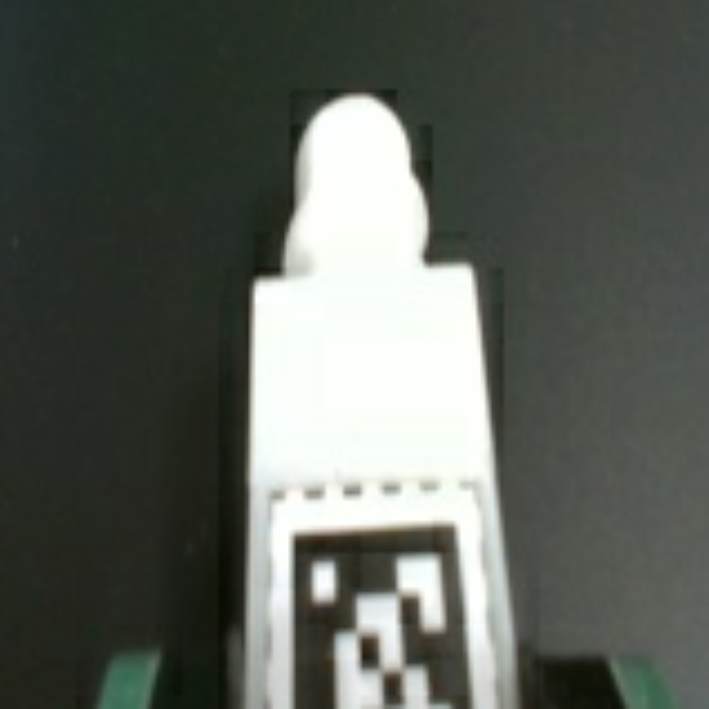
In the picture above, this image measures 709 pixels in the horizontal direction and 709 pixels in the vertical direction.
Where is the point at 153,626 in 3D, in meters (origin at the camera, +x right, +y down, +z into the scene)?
(-0.032, 0.025, 0.113)

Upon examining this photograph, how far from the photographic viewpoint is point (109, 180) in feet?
0.48

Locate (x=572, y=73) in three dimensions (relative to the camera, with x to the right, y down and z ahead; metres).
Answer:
(0.048, -0.035, 0.157)

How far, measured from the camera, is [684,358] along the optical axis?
131 mm

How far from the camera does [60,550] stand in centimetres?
11.8

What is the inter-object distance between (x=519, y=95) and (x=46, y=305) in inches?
3.98

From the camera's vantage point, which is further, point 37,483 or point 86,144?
point 86,144

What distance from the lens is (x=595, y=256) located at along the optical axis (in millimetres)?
139

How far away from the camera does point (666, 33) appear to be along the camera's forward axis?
161 mm

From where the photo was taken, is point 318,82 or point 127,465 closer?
point 127,465

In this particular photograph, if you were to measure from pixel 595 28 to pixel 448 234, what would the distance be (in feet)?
0.16

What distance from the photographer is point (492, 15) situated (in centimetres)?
16.4

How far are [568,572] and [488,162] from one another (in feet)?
0.17

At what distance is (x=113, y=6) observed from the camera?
0.17 m

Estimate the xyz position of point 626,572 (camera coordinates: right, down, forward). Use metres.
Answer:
(0.044, 0.020, 0.117)

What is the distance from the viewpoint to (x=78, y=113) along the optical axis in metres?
0.15

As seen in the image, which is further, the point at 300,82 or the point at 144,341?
the point at 300,82

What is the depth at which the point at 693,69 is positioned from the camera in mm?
157

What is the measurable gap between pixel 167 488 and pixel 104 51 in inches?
2.74

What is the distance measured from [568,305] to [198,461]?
0.233 ft

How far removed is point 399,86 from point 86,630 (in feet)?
0.29
